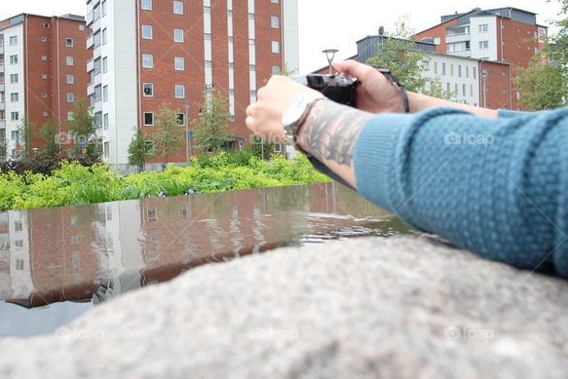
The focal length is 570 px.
**Question:** Please tell me the depth of the black camera located at x=331, y=86 as seen from the camera.
(A) 0.209 metres
(B) 0.403 metres
(C) 0.779 metres
**Answer:** C

